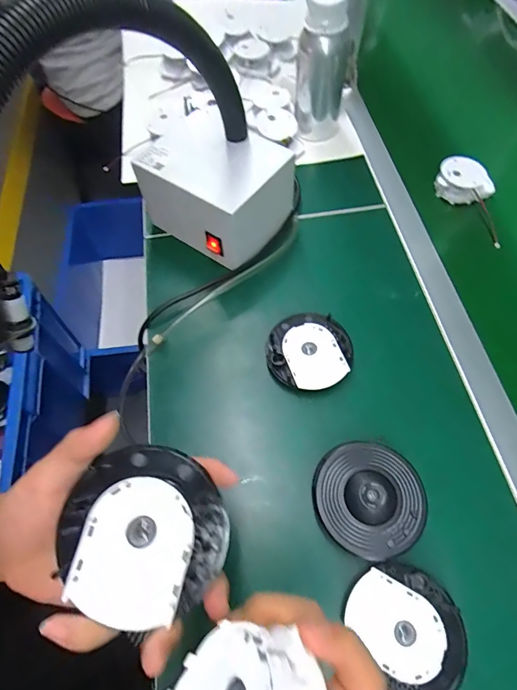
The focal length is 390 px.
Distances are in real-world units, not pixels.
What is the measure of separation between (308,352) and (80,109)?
1075mm

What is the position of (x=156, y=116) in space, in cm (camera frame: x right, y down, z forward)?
(-16.1, -36.1, 61.8)

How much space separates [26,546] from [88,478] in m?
0.059

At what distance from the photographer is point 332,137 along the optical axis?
0.645m

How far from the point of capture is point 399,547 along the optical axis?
0.329 meters

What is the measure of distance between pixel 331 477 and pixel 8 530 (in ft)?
0.820

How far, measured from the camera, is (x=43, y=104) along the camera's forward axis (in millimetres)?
1145

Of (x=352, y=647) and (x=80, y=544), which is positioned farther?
(x=80, y=544)

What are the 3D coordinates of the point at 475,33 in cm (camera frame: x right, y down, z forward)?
(58.9, -84.7, 106.3)

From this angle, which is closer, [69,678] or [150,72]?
[69,678]

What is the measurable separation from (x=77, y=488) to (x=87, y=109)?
1.180 meters

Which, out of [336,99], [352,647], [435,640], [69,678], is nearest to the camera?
[352,647]

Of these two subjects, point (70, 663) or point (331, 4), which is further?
point (331, 4)

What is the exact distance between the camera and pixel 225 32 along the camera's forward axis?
0.725 m

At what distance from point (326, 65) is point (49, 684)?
28.79 inches

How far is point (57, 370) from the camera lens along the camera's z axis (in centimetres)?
75.0

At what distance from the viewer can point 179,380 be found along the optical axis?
1.524 ft

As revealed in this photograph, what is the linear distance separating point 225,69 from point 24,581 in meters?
0.477

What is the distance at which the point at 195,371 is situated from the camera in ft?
1.532

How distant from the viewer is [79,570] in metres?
0.221

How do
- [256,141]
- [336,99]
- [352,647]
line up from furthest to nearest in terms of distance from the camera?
[336,99], [256,141], [352,647]

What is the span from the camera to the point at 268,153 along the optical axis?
47.0cm

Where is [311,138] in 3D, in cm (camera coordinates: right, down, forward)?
(8.7, -33.6, 63.8)
